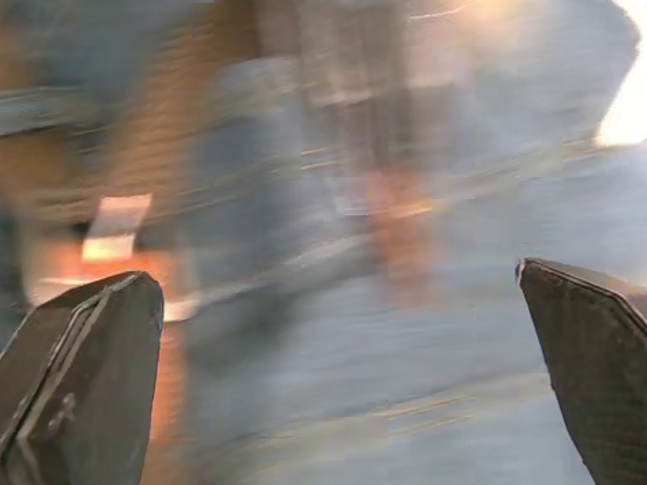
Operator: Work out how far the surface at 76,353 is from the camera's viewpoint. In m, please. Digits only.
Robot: 0.064
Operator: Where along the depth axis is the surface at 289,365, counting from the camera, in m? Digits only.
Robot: 0.179
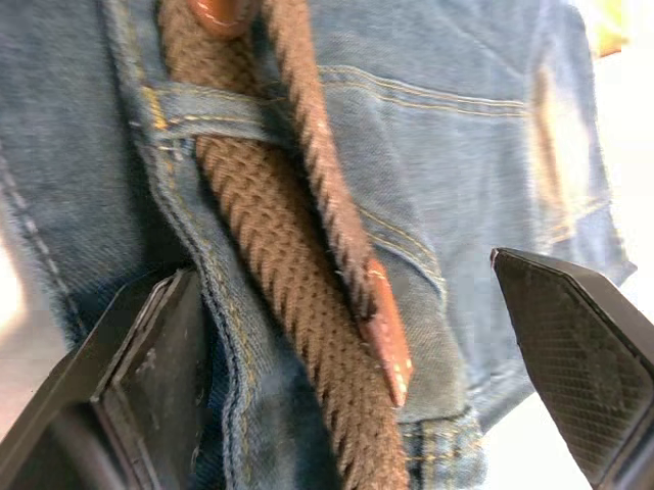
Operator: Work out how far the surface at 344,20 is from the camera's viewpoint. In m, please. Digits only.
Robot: 0.136
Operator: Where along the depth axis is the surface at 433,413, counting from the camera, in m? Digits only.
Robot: 0.110
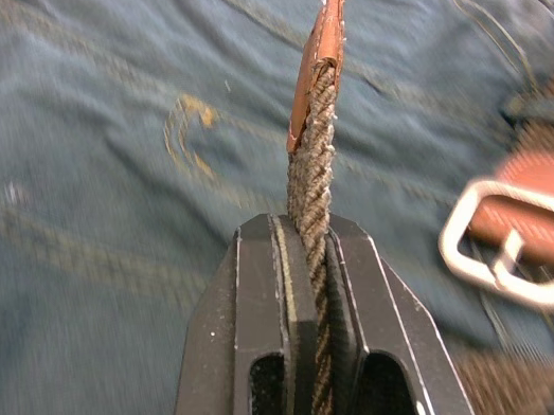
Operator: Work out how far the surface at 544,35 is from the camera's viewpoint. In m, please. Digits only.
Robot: 0.249
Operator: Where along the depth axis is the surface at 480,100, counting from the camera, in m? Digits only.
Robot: 0.217
